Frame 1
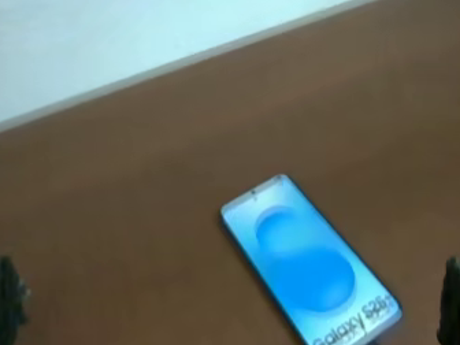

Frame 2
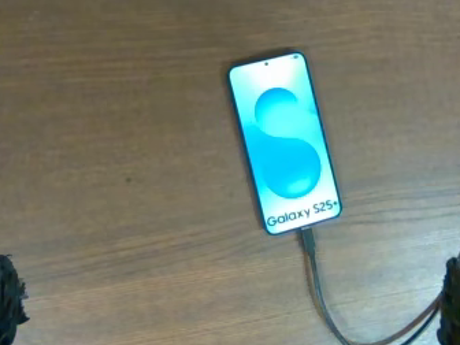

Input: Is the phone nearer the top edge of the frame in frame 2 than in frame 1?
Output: Yes.
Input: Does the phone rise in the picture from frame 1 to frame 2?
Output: Yes.
